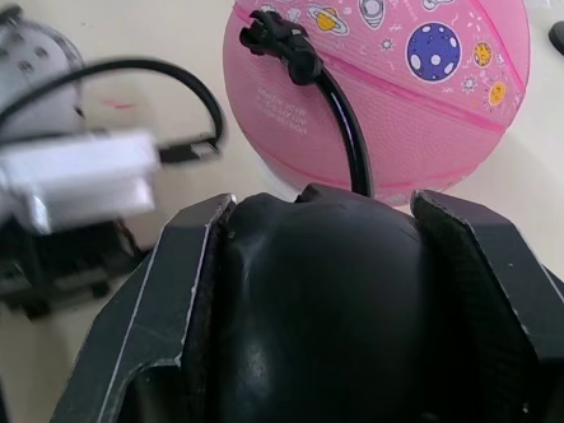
- Between the surface at column 517, row 105 and the surface at column 430, row 1, what's the distance? Answer in centimeters. A rough figure will do. Write numbers in words.
- Eight centimetres.
- The surface at column 143, row 157 — depth? Answer in centimeters. A rough figure will do. Write numbers in words.
- Eighteen centimetres.
- Checking: how far is the surface at column 143, row 157 from the surface at column 127, row 245? Answer in centimeters. A rough figure will do. Write numbers in words.
- Five centimetres.
- Estimate how far from the lens the surface at column 127, row 245 is. Answer in centimeters. A rough figure will do. Write numbers in words.
- Twenty-two centimetres.
- Say the depth of the surface at column 27, row 219. Answer in centimeters. A rough figure will do. Write numbers in words.
- Seventeen centimetres.
